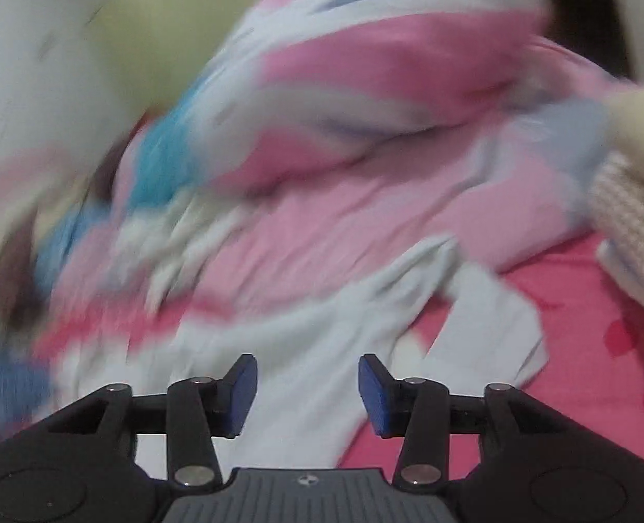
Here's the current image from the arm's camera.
What distance separates the surface at x=357, y=174 from the camera? No need to be exact. Answer in a sentence.
=> Looking through the camera, the surface at x=357, y=174 is about 0.61 m away.
What's the distance to the surface at x=408, y=86 from the camera position? No need to be exact. Answer in a sentence.
=> Seen from the camera, the surface at x=408, y=86 lies at a depth of 0.47 m.
Depth to the surface at x=26, y=187, please. No need to be exact. Answer in a sentence.
=> Measured from the camera, the surface at x=26, y=187 is 1.26 m away.
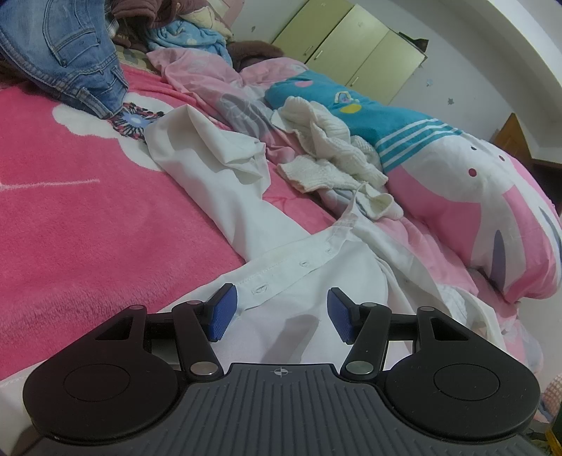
What distance separates the surface at x=180, y=300 from the camera? No need to be exact. Answer in a sentence.
=> Looking through the camera, the surface at x=180, y=300 is about 0.13 m away.
What's the distance to the surface at x=205, y=120 from the camera position? No need to be exact. Answer in a sentence.
=> Seen from the camera, the surface at x=205, y=120 lies at a depth of 0.23 m.
Depth to the surface at x=375, y=232, please. No need to be exact. Answer in a sentence.
=> Measured from the camera, the surface at x=375, y=232 is 0.40 m away.
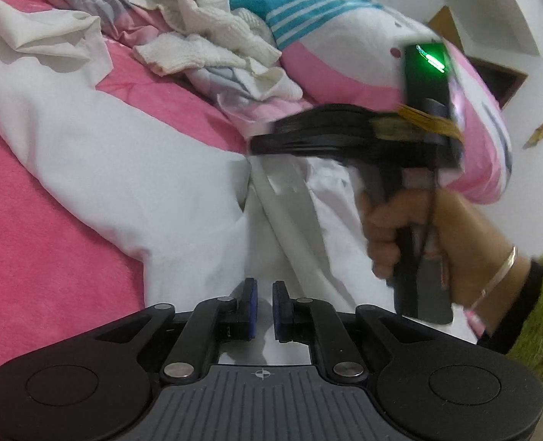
What distance separates the surface at x=119, y=233 from the camera? No need to be exact. Answer in a sentence.
=> Looking through the camera, the surface at x=119, y=233 is about 0.12 m away.
What's the distance to the surface at x=114, y=188 from the camera position? No need to be exact. Answer in a sentence.
=> Seen from the camera, the surface at x=114, y=188 lies at a depth of 0.13 m.
Depth to the surface at x=463, y=209, please. No need to be exact. Answer in a sentence.
=> Measured from the camera, the surface at x=463, y=209 is 0.14 m away.
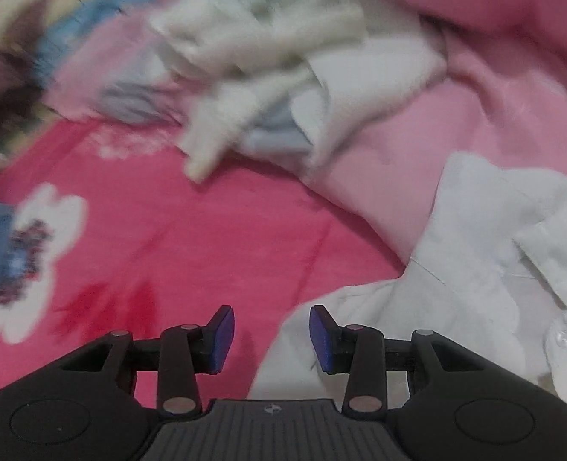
What distance separates the surface at x=18, y=122 from the camera? No need to be exact. Answer in a sentence.
=> Looking through the camera, the surface at x=18, y=122 is about 0.52 m away.
What's the distance to the surface at x=335, y=254 from the camera position? No need to be exact. Answer in a sentence.
=> Seen from the camera, the surface at x=335, y=254 lies at a depth of 0.22 m.
Depth to the surface at x=408, y=287, please. No need to be exact. Answer in a sentence.
=> Measured from the camera, the surface at x=408, y=287 is 0.16 m away.
